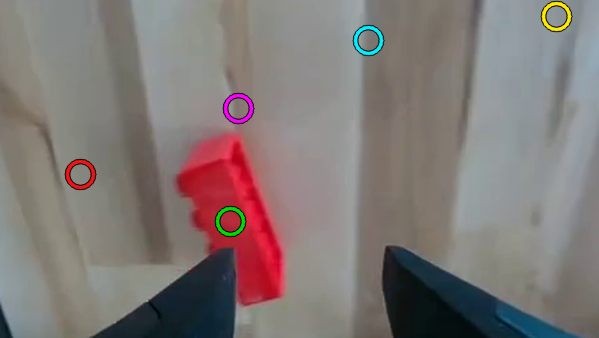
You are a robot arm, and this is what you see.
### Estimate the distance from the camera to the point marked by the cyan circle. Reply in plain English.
In this image, the depth of the point marked by the cyan circle is roughly 6.8 in.

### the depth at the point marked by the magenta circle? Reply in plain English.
The depth of the point marked by the magenta circle is 7.2 in.

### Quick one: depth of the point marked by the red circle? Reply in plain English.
Measured from the camera, the point marked by the red circle is 7.5 in away.

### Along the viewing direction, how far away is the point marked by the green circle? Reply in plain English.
The point marked by the green circle appears at a camera distance of 6.4 in.

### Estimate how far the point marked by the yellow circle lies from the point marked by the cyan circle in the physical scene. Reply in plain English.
Measured point to point, the point marked by the cyan circle and the point marked by the yellow circle are 2.8 in apart.

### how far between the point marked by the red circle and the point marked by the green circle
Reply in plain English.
distance from the point marked by the red circle to the point marked by the green circle is roughly 3.1 in

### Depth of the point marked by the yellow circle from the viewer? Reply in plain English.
Relative to the camera, the point marked by the yellow circle sits at a depth of 6.8 in.

